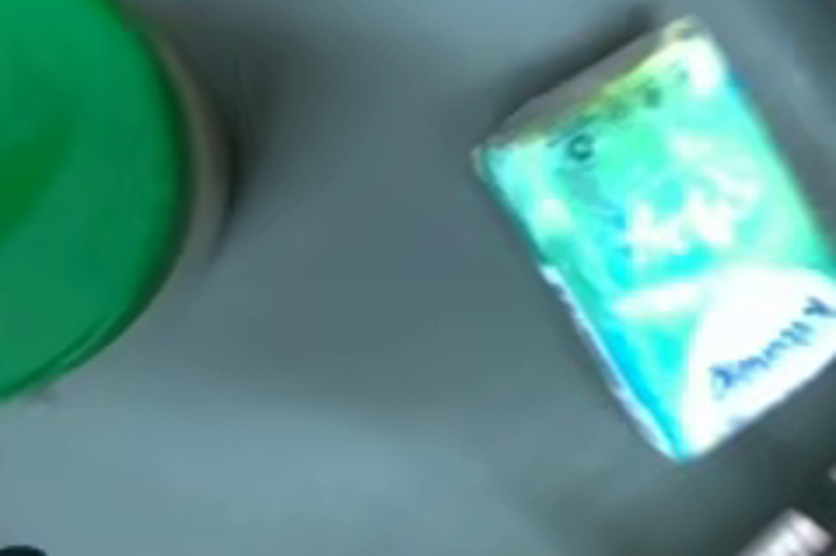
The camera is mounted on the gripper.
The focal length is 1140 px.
### the small teal pack located at [634, 166], width
I need it in cm. Roughly is fine.
Roughly 5 centimeters

### Range to the small teal pack located at [634, 166]? I need it in cm. Roughly is fine.
Roughly 22 centimeters

### From end to end, how long is the small teal pack located at [634, 166]? I need it in cm. Roughly is fine.
Roughly 7 centimeters

